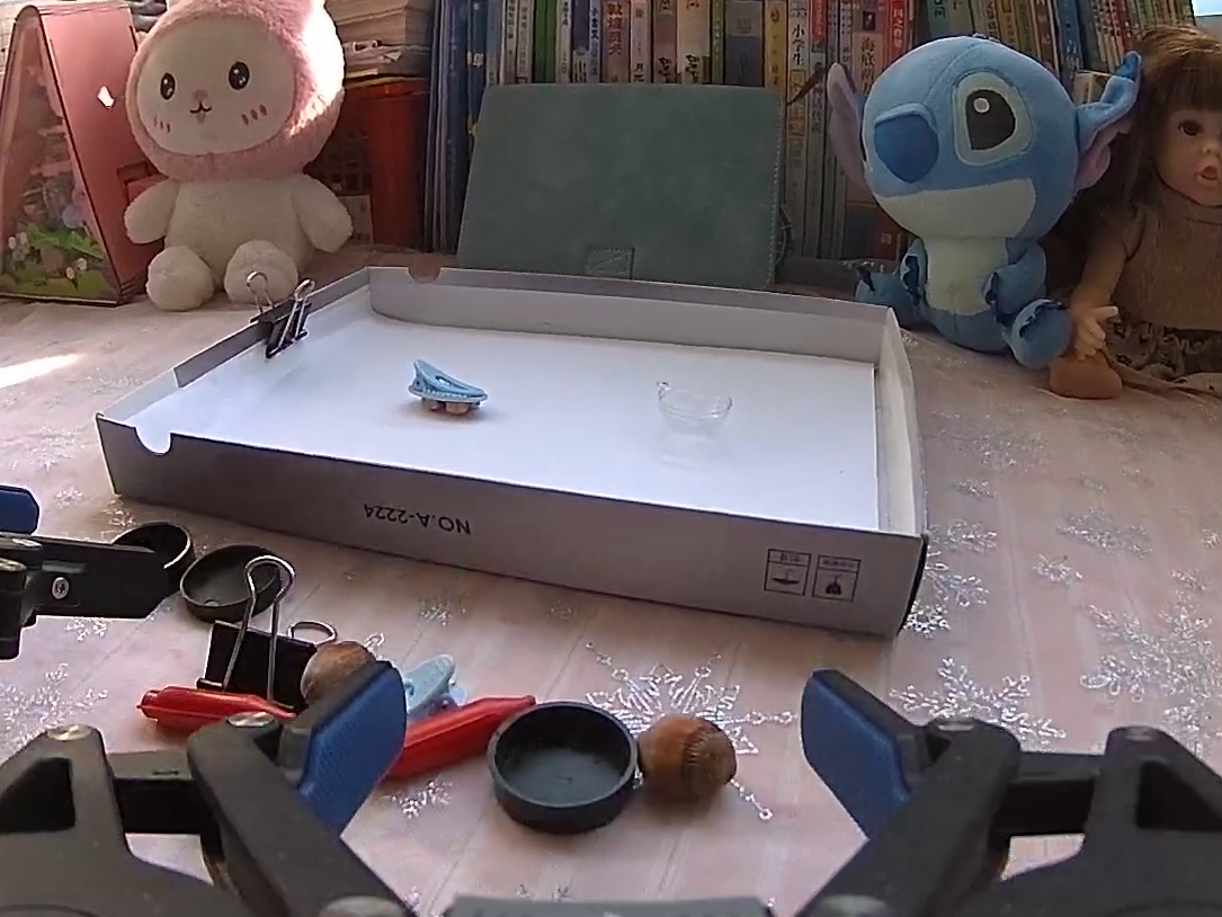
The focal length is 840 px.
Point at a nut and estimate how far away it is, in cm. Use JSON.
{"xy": [688, 758], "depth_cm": 17.9}
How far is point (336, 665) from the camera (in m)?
0.202
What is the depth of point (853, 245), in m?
0.583
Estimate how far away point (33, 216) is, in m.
0.552
